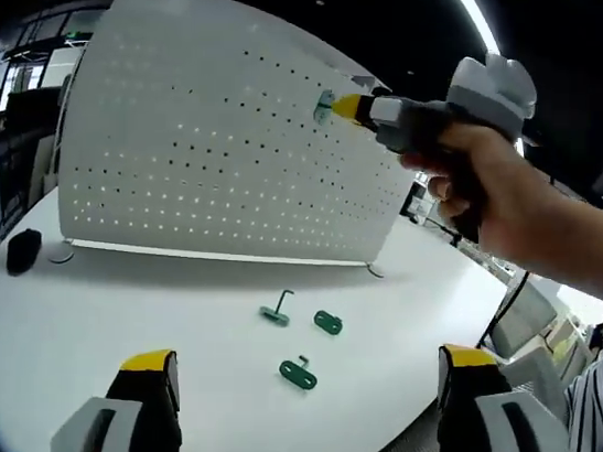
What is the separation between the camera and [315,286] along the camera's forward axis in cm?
43.0

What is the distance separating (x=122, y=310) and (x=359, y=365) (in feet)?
1.040

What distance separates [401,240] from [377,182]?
2.226ft

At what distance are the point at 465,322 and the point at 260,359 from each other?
57.0 cm

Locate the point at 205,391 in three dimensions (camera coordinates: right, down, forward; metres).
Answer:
(-0.095, 0.158, 0.169)

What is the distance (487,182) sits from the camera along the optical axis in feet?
0.393

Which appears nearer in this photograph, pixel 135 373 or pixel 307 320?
pixel 135 373

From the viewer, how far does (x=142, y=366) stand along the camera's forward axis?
0.230 ft

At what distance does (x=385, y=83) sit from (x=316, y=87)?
3552 millimetres

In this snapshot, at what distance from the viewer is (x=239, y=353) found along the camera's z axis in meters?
0.232

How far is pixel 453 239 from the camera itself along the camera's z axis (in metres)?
1.852

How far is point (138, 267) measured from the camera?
286 millimetres

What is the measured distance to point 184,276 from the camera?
31.7 centimetres

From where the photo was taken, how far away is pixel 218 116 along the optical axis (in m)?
0.291

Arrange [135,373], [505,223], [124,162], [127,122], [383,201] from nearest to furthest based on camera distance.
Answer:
[135,373] → [505,223] → [127,122] → [124,162] → [383,201]

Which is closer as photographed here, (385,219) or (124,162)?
(124,162)

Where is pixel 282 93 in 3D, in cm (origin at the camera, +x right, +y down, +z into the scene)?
(-2.9, -20.3, 31.5)

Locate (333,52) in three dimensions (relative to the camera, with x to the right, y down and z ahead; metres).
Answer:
(0.411, -2.367, 2.505)

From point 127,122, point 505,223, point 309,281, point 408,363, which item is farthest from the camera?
point 309,281

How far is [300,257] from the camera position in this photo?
0.486 meters

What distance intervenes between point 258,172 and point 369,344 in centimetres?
32.1

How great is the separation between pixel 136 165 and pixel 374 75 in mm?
3674

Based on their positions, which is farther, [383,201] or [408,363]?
[383,201]
